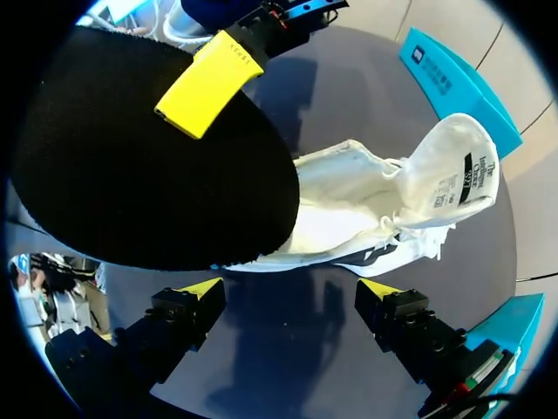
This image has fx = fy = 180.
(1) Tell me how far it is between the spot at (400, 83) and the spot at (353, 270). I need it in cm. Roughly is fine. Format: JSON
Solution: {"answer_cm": 44}
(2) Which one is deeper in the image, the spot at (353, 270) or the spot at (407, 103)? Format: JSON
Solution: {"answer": "spot at (407, 103)"}
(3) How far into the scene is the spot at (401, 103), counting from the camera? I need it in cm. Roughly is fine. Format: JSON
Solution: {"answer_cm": 27}
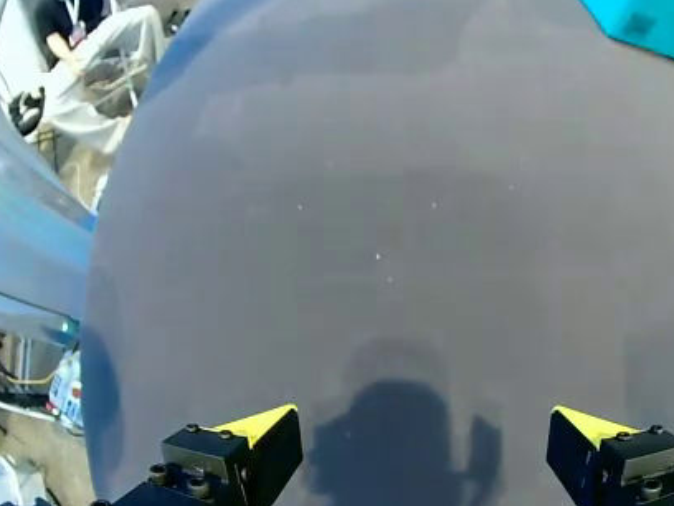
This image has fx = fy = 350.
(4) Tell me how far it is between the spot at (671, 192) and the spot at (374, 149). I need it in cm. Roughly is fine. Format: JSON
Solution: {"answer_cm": 30}
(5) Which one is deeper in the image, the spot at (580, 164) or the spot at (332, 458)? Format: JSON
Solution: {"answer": "spot at (580, 164)"}
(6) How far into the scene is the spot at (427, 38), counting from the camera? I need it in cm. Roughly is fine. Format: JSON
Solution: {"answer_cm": 33}
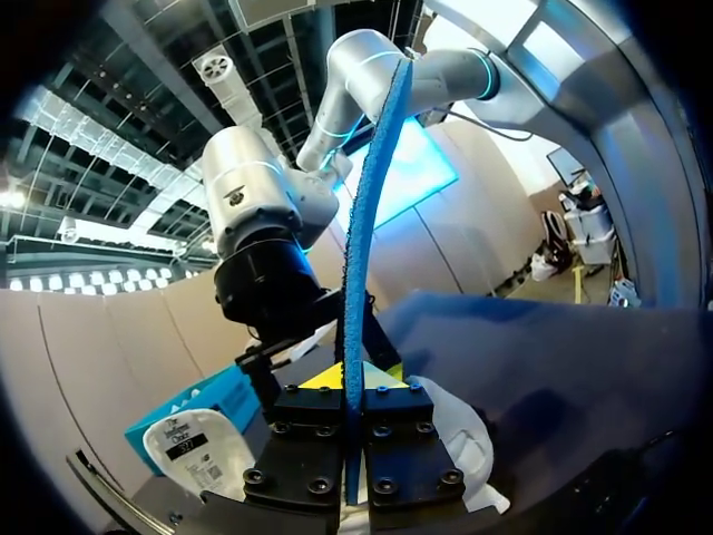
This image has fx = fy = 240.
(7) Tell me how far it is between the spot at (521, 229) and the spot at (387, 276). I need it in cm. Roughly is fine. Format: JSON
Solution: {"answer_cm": 171}
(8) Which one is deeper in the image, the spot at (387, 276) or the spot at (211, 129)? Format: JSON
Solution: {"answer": "spot at (211, 129)"}
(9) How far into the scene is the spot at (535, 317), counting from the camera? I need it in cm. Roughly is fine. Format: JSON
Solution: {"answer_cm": 27}
